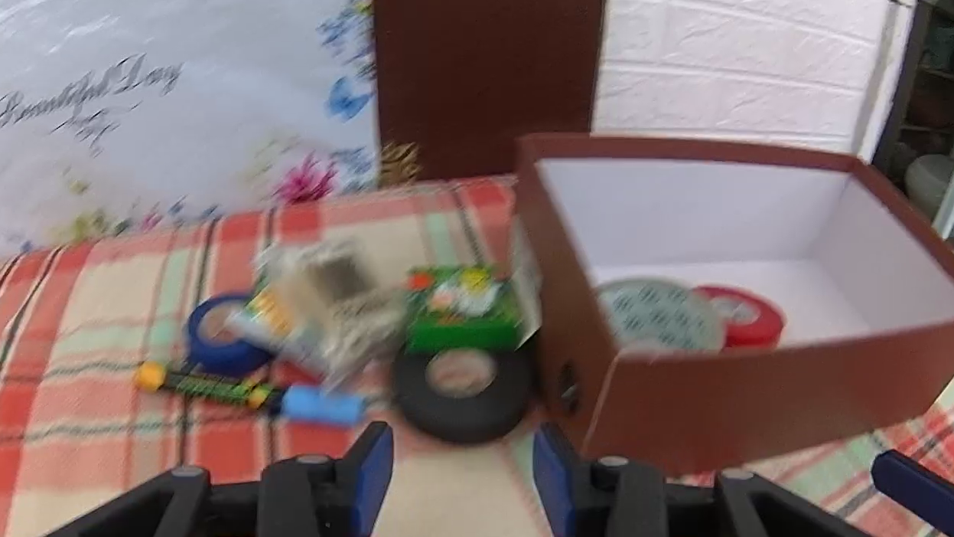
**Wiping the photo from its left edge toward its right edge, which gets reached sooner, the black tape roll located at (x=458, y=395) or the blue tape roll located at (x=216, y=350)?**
the blue tape roll

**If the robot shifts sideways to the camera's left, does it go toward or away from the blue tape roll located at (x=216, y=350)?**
toward

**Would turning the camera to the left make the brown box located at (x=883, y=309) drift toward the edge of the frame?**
yes

